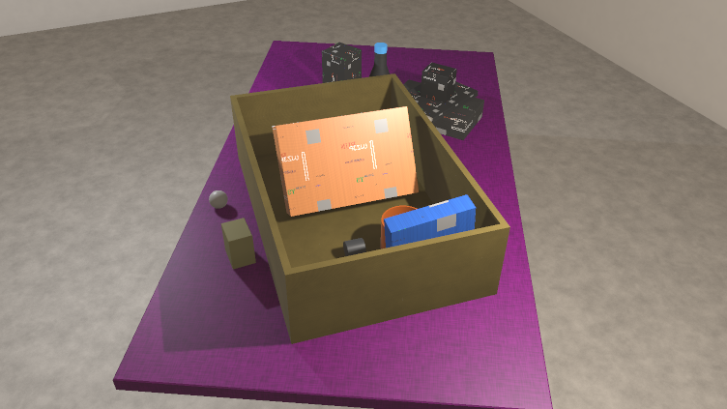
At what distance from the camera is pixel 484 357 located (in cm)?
109.9

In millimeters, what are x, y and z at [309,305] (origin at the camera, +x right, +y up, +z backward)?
(-90, -169, -1072)

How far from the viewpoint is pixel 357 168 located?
1365 mm

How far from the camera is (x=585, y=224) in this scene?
2486 mm

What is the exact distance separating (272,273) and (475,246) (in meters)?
0.397

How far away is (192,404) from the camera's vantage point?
184.9cm

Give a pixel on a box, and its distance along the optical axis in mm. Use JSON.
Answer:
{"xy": [345, 160], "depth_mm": 1357}

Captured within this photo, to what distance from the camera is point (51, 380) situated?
1.911m

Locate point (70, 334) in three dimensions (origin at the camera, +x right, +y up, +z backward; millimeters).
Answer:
(-929, -410, -2047)

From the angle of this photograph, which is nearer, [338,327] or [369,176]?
[338,327]

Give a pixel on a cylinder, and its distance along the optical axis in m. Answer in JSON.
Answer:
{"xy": [354, 247], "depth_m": 1.261}

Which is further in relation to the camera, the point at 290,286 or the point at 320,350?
the point at 320,350

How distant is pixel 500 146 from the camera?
161.4 cm

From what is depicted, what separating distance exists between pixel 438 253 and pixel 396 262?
0.250 feet

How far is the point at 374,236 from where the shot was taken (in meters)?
1.336

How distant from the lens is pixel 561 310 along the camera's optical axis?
213.5 centimetres

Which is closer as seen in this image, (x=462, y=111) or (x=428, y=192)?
(x=428, y=192)

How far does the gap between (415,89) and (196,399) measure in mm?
1085

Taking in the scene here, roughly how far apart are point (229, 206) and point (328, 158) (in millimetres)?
253
